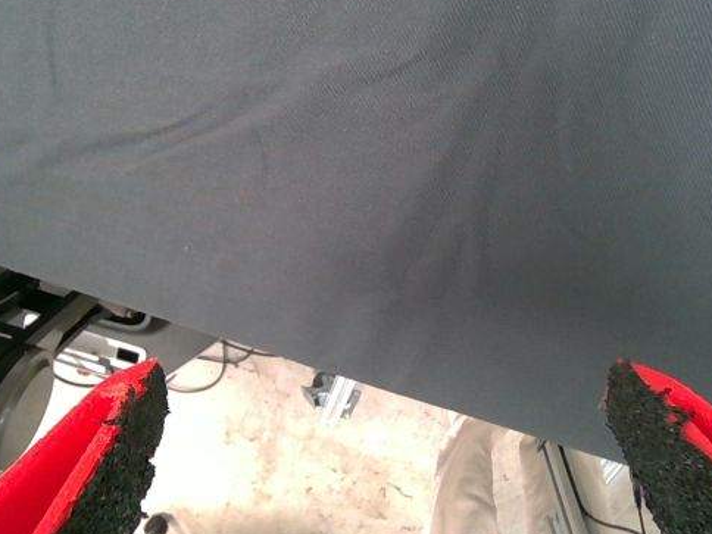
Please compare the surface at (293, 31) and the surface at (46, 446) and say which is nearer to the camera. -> surface at (46, 446)
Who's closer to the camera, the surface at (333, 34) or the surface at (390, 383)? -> surface at (333, 34)
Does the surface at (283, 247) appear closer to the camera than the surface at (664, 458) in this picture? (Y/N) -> N
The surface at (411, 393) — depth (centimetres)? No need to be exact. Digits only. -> 25
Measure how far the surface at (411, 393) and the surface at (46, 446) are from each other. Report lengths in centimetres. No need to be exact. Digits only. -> 20
